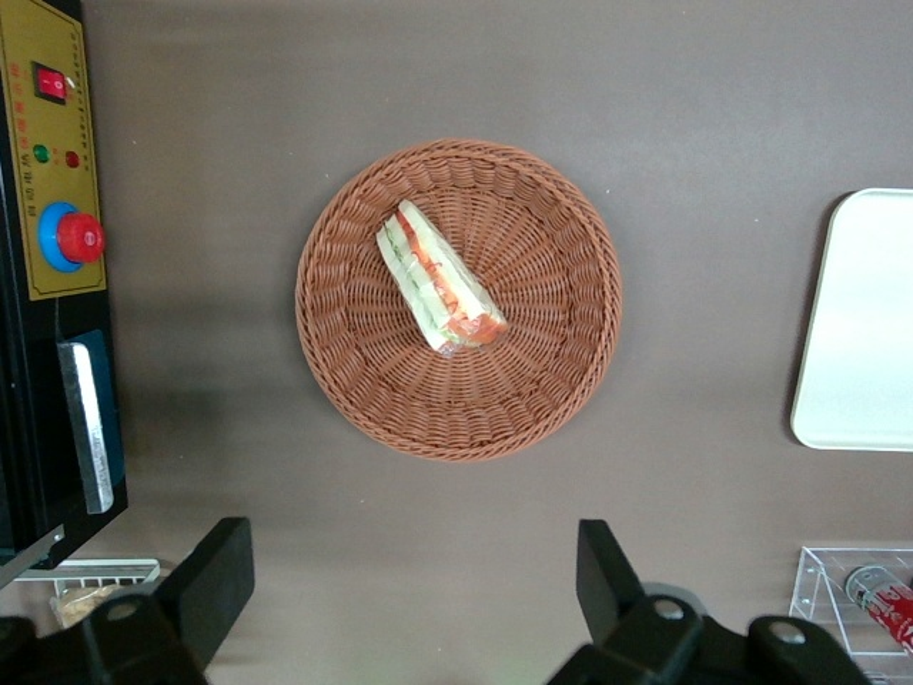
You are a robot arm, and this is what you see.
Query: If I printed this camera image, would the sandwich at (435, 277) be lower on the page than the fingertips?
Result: Nope.
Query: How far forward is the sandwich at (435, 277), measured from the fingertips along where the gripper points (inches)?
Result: Still 12 inches.
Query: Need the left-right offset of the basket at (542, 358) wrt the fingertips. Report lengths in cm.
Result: Roughly 10 centimetres to the right.
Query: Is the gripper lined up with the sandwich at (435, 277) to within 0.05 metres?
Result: Nope.
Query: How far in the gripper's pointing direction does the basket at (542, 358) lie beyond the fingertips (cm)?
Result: The basket at (542, 358) is 39 centimetres ahead.
